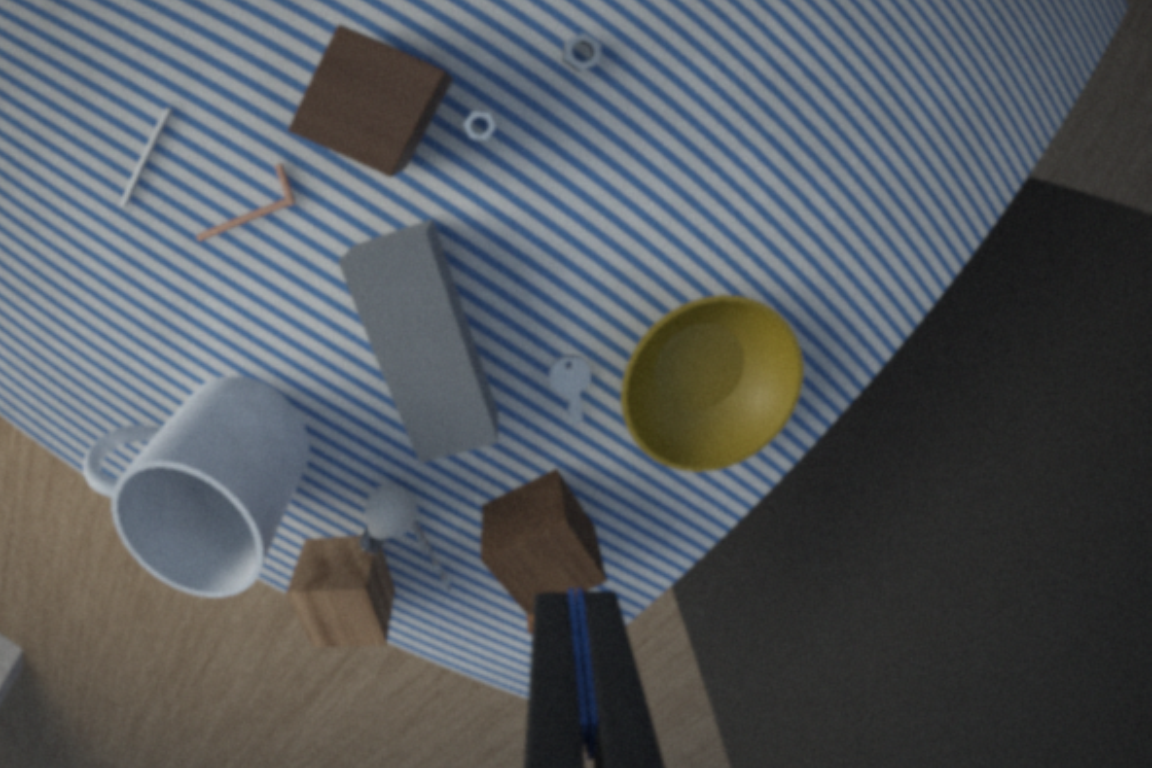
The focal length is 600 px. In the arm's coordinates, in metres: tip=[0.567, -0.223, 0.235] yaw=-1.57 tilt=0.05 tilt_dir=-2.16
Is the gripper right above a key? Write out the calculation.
Key: at (571, 382)
Going straight down, the gripper lands at: (523, 301)
Gap right in the picture ≈ 0.025 m
Gap up in the picture ≈ -0.044 m
Picture right, in the arm's axes = (cos(yaw), sin(yaw)) = (cos(-1.57), sin(-1.57)) = (0.001, -1.000)
Picture up, in the arm's axes = (-sin(yaw), cos(yaw)) = (1.000, 0.001)
Move = gap right × picture right + gap up × picture up = 0.025 × (0.001, -1.000) + (-0.044) × (1.000, 0.001) = (-0.044, -0.025) m
Target = tip + move = (0.567, -0.223) + (-0.044, -0.025) = (0.523, -0.248) m
Length of the move = √((-0.044)² + (-0.025)²) = 0.051 m
Lined up (within 0.02 m)? 0.051 ≥ 0.02, so no
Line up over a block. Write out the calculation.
Block: at (421, 341)
Going straight down, the gripper lands at: (523, 301)
Gap right in the picture ≈ -0.049 m
Gap up in the picture ≈ -0.007 m
Picture right, in the arm's axes = (cos(yaw), sin(yaw)) = (cos(-1.57), sin(-1.57)) = (0.001, -1.000)
Picture up, in the arm's axes = (-sin(yaw), cos(yaw)) = (1.000, 0.001)
Move = gap right × picture right + gap up × picture up = -0.049 × (0.001, -1.000) + (-0.007) × (1.000, 0.001) = (-0.007, 0.049) m
Target = tip + move = (0.567, -0.223) + (-0.007, 0.049) = (0.560, -0.174) m
Length of the move = √((-0.007)² + 0.049²) = 0.049 m
Lined up before the move (within 0.02 m)? 0.049 ≥ 0.02, so no
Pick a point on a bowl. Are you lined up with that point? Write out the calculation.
Bowl: at (711, 384)
Going straight down, the gripper lands at: (523, 301)
Gap right in the picture ≈ 0.105 m
Gap up in the picture ≈ -0.047 m
Picture right, in the arm's axes = (cos(yaw), sin(yaw)) = (cos(-1.57), sin(-1.57)) = (0.001, -1.000)
Picture up, in the arm's axes = (-sin(yaw), cos(yaw)) = (1.000, 0.001)
Move = gap right × picture right + gap up × picture up = 0.105 × (0.001, -1.000) + (-0.047) × (1.000, 0.001) = (-0.047, -0.105) m
Target = tip + move = (0.567, -0.223) + (-0.047, -0.105) = (0.520, -0.328) m
Length of the move = √((-0.047)² + (-0.105)²) = 0.115 m
Lined up (within 0.02 m)? 0.115 ≥ 0.02, so no
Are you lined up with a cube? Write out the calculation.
Cube: at (370, 102)
Going straight down, the gripper lands at: (523, 301)
Gap right in the picture ≈ -0.062 m
Gap up in the picture ≈ 0.102 m
Picture right, in the arm's axes = (cos(yaw), sin(yaw)) = (cos(-1.57), sin(-1.57)) = (0.001, -1.000)
Picture up, in the arm's axes = (-sin(yaw), cos(yaw)) = (1.000, 0.001)
Move = gap right × picture right + gap up × picture up = -0.062 × (0.001, -1.000) + 0.102 × (1.000, 0.001) = (0.102, 0.062) m
Target = tip + move = (0.567, -0.223) + (0.102, 0.062) = (0.669, -0.161) m
Length of the move = √(0.102² + 0.062²) = 0.119 m
Lined up (within 0.02 m)? 0.119 ≥ 0.02, so no
